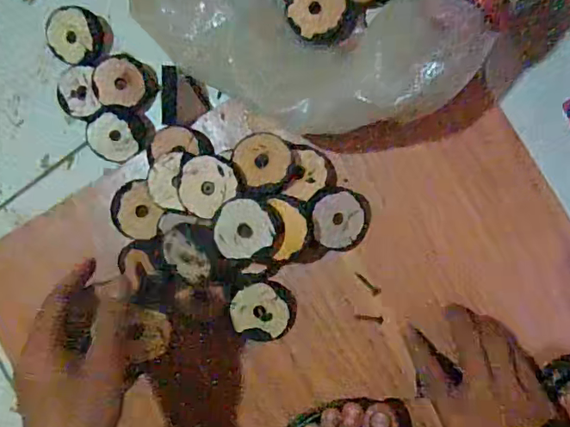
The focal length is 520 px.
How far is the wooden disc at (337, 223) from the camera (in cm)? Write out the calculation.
Endpoints: (341, 188), (341, 251)
True span ≈ 5.1 cm
Span in pixels = 251 - 188 = 63 px
Distance from the camera = focal length × true span / span in pixels = 520 × 5.1 / 63 = 42.1 cm
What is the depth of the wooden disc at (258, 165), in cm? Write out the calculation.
Endpoints: (231, 159), (293, 159)
True span ≈ 5.0 cm
Span in pixels = 293 - 231 = 62 px
Distance from the camera = focal length × true span / span in pixels = 520 × 5.0 / 62 = 41.9 cm
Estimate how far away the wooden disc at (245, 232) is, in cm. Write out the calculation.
Endpoints: (213, 231), (276, 231)
True span ≈ 4.8 cm
Span in pixels = 276 - 213 = 63 px
Distance from the camera = focal length × true span / span in pixels = 520 × 4.8 / 63 = 39.6 cm
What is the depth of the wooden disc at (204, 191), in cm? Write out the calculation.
Endpoints: (208, 155), (208, 219)
True span ≈ 5.0 cm
Span in pixels = 219 - 155 = 64 px
Distance from the camera = focal length × true span / span in pixels = 520 × 5.0 / 64 = 40.6 cm
